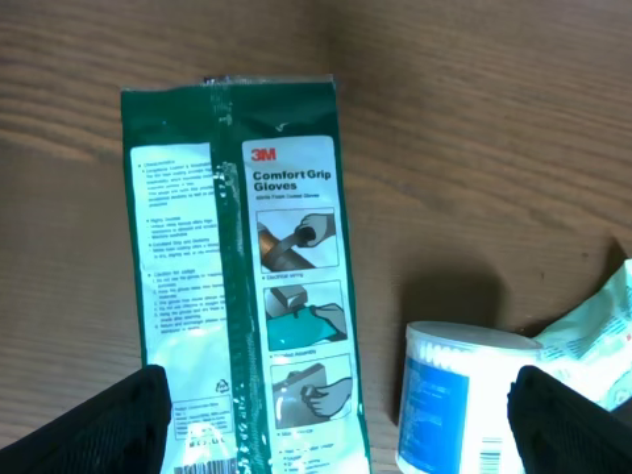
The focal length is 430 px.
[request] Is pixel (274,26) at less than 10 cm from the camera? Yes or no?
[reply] no
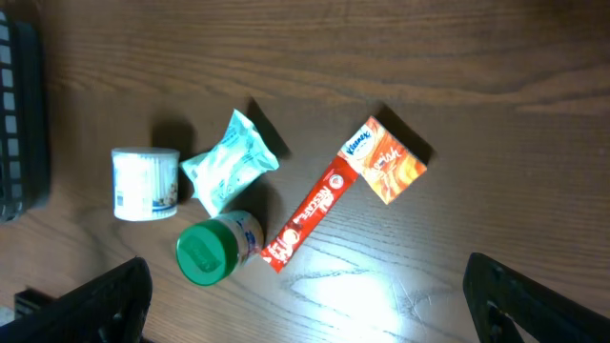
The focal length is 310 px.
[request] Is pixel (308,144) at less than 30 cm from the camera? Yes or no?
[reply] no
